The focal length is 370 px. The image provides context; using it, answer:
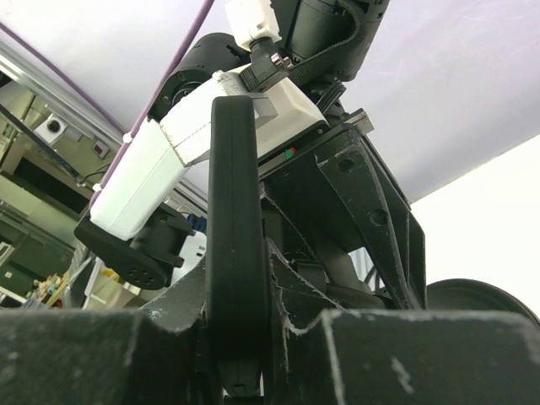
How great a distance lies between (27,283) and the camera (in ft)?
14.234

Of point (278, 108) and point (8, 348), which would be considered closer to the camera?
point (8, 348)

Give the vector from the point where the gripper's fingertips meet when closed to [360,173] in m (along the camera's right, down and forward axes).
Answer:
(0.053, -0.031, 0.025)

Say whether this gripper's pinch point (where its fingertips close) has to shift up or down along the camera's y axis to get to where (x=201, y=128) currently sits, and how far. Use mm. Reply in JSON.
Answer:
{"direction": "up", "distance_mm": 53}

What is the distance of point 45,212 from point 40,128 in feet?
14.895

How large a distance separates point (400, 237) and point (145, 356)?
0.188m

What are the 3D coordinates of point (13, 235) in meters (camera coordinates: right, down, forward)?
(-3.178, 0.413, 4.283)

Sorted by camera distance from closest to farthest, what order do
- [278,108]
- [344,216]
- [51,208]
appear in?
[278,108]
[344,216]
[51,208]

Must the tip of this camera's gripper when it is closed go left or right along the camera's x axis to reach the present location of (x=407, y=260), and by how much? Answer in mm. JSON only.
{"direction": "right", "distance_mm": 83}

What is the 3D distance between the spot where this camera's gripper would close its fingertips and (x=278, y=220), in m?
0.054

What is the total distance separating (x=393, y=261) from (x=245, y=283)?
0.123 meters

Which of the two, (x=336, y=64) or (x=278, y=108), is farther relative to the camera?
(x=336, y=64)

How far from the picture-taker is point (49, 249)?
4499 mm

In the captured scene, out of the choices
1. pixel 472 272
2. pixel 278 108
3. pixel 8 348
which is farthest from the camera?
pixel 472 272

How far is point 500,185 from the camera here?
564 mm

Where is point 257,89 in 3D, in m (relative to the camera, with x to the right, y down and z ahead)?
(-0.006, -0.050, 0.159)

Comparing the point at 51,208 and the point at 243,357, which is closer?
the point at 243,357

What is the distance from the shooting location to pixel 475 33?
0.540 m

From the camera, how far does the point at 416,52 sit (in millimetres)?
565

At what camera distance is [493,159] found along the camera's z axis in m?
0.607

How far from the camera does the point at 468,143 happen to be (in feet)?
2.152

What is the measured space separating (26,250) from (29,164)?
1.086 metres

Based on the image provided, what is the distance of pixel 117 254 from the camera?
1.272 ft

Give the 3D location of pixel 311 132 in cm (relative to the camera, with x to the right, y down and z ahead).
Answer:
(2.1, -3.5, 18.5)

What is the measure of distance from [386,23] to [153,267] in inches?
18.54

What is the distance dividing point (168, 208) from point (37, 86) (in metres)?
0.397

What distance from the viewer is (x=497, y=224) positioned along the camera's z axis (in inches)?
20.91
